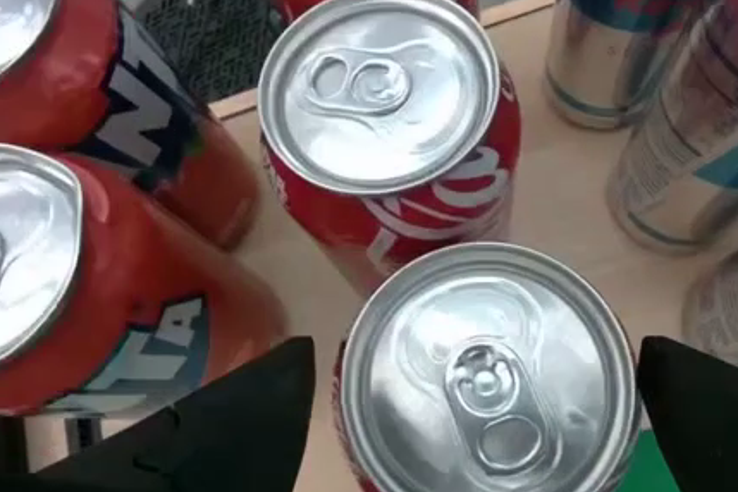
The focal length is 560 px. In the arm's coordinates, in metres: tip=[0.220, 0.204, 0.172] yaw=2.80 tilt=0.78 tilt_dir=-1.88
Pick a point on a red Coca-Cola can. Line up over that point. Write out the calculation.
Red Coca-Cola can: pixel (485, 387)
Spot straight below the gripper: (477, 363)
Gap right in the image ≈ 0.000 m
Gap up in the image ≈ -0.007 m
Image right, in the arm's axes = (cos(yaw), sin(yaw)) = (cos(2.80), sin(2.80)) = (-0.942, 0.335)
Image up, in the arm's axes = (-sin(yaw), cos(yaw)) = (-0.335, -0.942)
Move = gap right * image right + gap up * image up = 0.000 * (-0.942, 0.335) + (-0.007) * (-0.335, -0.942) = (0.002, 0.007) m
New position = tip + move = (0.220, 0.204) + (0.002, 0.007) = (0.222, 0.211) m
Distance to move = sqrt(0.002^2 + 0.007^2) = 0.007 m
Lined up to begin with (within 0.02 m)? 0.007 < 0.02, so yes
